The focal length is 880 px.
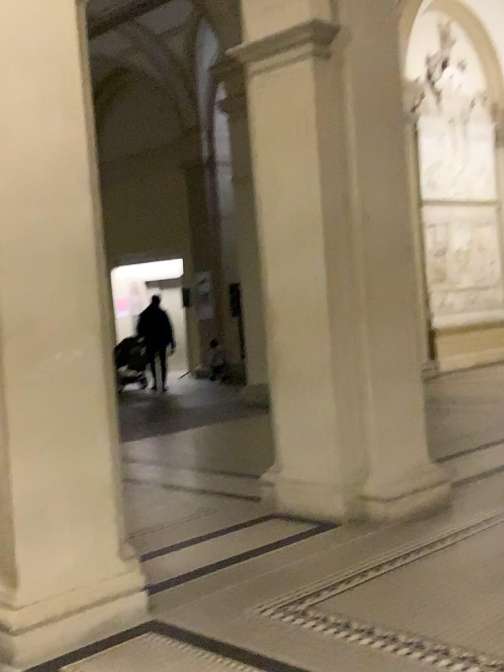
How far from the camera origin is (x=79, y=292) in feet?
13.0

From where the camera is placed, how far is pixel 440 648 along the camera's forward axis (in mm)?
3471

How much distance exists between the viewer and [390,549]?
476 cm

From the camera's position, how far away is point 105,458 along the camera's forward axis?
4.04m

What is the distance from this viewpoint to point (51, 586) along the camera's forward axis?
383cm

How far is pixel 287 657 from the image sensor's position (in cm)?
347

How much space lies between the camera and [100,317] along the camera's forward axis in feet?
13.3

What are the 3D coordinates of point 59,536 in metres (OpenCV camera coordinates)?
(-0.85, 0.88, 3.86)

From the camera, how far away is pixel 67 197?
3.95 metres

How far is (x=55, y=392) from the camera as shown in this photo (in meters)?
3.90
